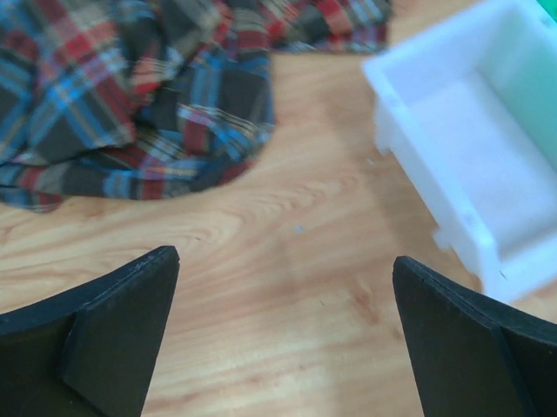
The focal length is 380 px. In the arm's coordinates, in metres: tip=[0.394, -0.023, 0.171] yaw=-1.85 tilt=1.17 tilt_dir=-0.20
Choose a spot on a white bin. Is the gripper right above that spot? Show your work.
White bin: at (511, 130)
Where the gripper would land: (320, 291)
Offset right in the image ≈ 0.157 m
Offset up in the image ≈ 0.128 m
Image right, in the arm's axes = (cos(yaw), sin(yaw)) = (cos(-1.85), sin(-1.85)) = (-0.276, -0.961)
Image up, in the arm's axes = (-sin(yaw), cos(yaw)) = (0.961, -0.276)
Move = offset right * image right + offset up * image up = 0.157 * (-0.276, -0.961) + 0.128 * (0.961, -0.276) = (0.080, -0.186) m
New position = tip + move = (0.394, -0.023) + (0.080, -0.186) = (0.474, -0.209) m
Distance to move = sqrt(0.080^2 + (-0.186)^2) = 0.202 m
Lined up (within 0.02 m)? 0.202 >= 0.02, so no
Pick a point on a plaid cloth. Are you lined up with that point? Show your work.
Plaid cloth: at (85, 97)
Where the gripper would land: (320, 291)
Offset right in the image ≈ -0.188 m
Offset up in the image ≈ 0.151 m
Image right, in the arm's axes = (cos(yaw), sin(yaw)) = (cos(-1.85), sin(-1.85)) = (-0.276, -0.961)
Image up, in the arm's axes = (-sin(yaw), cos(yaw)) = (0.961, -0.276)
Move = offset right * image right + offset up * image up = -0.188 * (-0.276, -0.961) + 0.151 * (0.961, -0.276) = (0.197, 0.139) m
New position = tip + move = (0.394, -0.023) + (0.197, 0.139) = (0.591, 0.116) m
Distance to move = sqrt(0.197^2 + 0.139^2) = 0.241 m
Lined up (within 0.02 m)? 0.241 >= 0.02, so no
